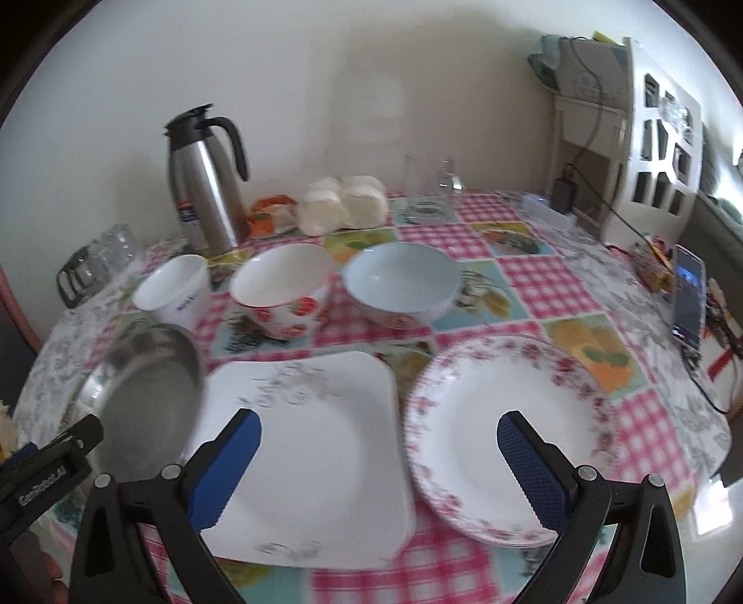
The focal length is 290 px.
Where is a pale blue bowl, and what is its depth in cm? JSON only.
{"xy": [402, 284], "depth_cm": 29.8}
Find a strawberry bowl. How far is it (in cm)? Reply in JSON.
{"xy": [283, 288], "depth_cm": 33.2}
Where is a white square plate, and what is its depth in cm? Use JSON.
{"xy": [311, 446], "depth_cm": 20.4}
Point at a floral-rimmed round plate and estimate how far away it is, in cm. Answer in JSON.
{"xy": [473, 430], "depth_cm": 20.6}
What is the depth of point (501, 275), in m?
0.347
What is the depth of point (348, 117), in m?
0.485
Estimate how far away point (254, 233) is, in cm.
43.5
